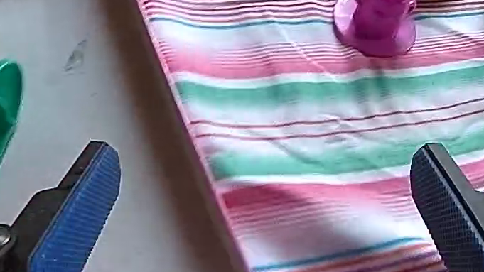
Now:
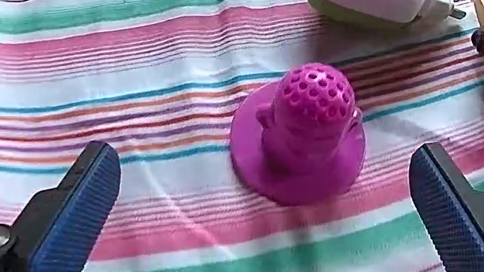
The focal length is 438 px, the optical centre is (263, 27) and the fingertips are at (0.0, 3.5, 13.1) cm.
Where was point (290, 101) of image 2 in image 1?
out of view
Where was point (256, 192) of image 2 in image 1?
[350, 46]
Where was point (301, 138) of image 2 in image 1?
[383, 4]
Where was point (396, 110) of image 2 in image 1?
[434, 17]
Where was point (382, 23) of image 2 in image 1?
out of view
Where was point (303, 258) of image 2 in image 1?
[380, 85]
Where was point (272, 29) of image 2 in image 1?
out of view
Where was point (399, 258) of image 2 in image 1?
[440, 95]
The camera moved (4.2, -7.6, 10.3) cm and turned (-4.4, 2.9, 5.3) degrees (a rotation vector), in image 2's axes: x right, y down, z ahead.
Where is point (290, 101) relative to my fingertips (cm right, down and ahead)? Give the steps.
Same point in image 1: out of view, so can't triangulate
Depth by eye ≈ 14.2 cm
Right of the camera = (x - centre x) × depth / focal length = (290 - 263) × 14.2 / 438 = 0.9 cm
Down from the camera = (y - centre y) × depth / focal length = (101 - 27) × 14.2 / 438 = 2.4 cm
Offset = (right, down, depth) - fingertips = (0.9, 2.4, 14.2) - (0.0, 3.5, 13.1) = (0.9, -1.1, 1.1) cm
Would the fingertips close on that exact spot? maybe
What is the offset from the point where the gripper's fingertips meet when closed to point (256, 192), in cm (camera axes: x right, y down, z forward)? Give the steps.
Same point in image 1: (350, 46)
Lens distortion: small
With the camera's turn undone = (350, 46) rotated by (4.4, -2.9, -5.3) degrees = (327, 5)
Shift in y = 5 - 192 = -187 px
Pixels from centre = 5 - 27 = -22 px
Depth = (focal length × move down - pixels from centre × move ahead) / shift = (438 × (-7.6) - (-22) × 10.3) / (-187) = (-3328.8 - (-226.6)) / (-187) = -3102.2 / (-187) = 16.6 cm
Right of the camera ≈ -0.3 cm
Down from the camera ≈ 6.6 cm
Offset = (right, down, depth) - fingertips = (-0.3, 6.6, 16.6) - (0.0, 3.5, 13.1) = (-0.3, 3.1, 3.5) cm
Would the fingertips close on that exact spot? no
